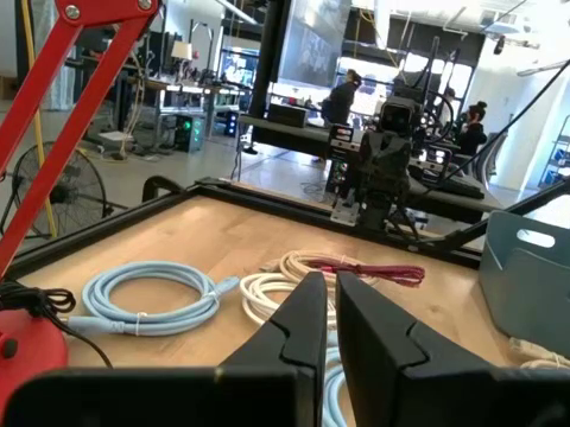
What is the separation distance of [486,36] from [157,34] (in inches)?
172.94

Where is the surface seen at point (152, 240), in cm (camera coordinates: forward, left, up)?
(56.8, 19.4, -3.9)

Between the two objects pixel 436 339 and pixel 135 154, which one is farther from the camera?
pixel 135 154

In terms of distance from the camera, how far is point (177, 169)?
429.6 centimetres

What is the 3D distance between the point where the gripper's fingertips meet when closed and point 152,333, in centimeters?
30.2

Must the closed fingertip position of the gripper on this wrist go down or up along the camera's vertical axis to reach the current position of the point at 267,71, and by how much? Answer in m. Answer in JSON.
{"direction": "up", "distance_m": 0.411}

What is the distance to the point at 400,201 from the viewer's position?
751 mm

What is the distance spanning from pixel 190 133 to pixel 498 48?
4270mm

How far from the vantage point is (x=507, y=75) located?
521.8 centimetres

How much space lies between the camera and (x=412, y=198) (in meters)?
1.008

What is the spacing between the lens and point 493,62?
523.3 centimetres

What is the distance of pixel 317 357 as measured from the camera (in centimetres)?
6.3

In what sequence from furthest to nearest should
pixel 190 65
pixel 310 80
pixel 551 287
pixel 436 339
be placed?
1. pixel 190 65
2. pixel 310 80
3. pixel 551 287
4. pixel 436 339

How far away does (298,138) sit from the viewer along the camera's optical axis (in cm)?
108.6

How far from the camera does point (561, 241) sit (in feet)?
2.131

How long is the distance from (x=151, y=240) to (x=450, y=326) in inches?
17.04

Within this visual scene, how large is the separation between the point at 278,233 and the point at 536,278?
40.0cm

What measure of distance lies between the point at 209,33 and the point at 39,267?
526.9cm

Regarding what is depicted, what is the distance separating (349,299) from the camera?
3.44 inches

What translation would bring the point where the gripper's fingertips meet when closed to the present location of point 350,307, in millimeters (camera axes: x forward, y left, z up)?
(-23, -2, -1)

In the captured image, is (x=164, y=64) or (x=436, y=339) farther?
(x=164, y=64)

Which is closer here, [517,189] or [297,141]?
[297,141]

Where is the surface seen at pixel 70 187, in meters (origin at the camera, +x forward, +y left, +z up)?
(2.114, 1.171, 0.139)

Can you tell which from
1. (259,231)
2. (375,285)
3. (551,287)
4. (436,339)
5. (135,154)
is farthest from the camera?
(135,154)

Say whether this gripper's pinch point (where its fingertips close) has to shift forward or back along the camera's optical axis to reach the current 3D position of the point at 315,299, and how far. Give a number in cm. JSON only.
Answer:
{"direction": "back", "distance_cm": 2.3}

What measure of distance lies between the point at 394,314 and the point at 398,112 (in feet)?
1.851

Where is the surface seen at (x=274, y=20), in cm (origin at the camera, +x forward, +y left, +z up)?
(101.5, 2.6, 50.9)
